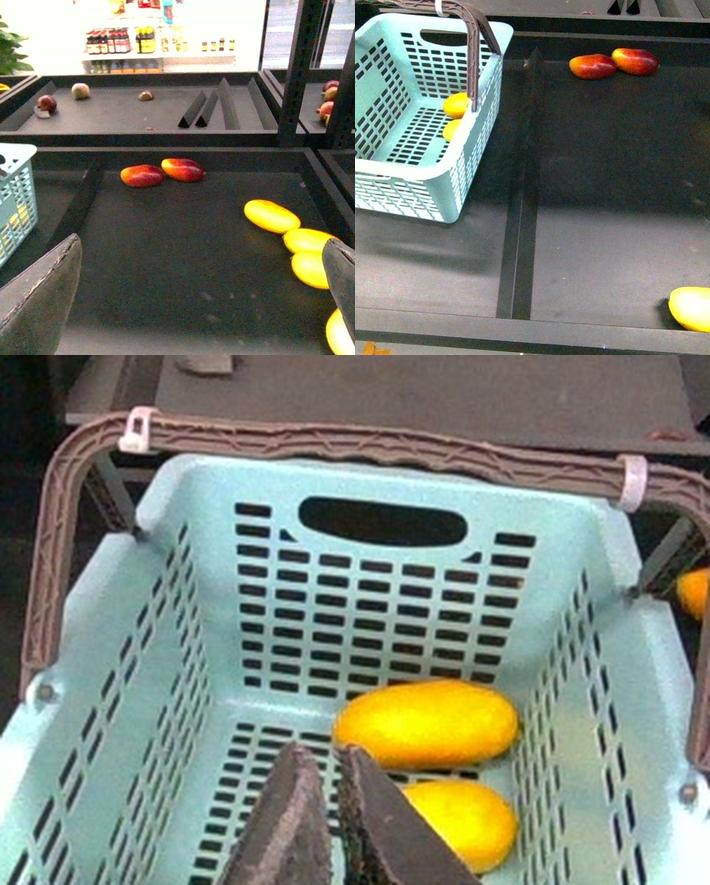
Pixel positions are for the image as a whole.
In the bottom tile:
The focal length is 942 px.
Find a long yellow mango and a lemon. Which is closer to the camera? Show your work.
Long yellow mango: pixel (422, 726), depth ≈ 59.8 cm
Lemon: pixel (462, 822), depth ≈ 53.9 cm
Compare the depths: 53.9 < 59.8
Answer: lemon
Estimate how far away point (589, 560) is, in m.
0.550
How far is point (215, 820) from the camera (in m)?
0.591
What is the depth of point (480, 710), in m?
0.601
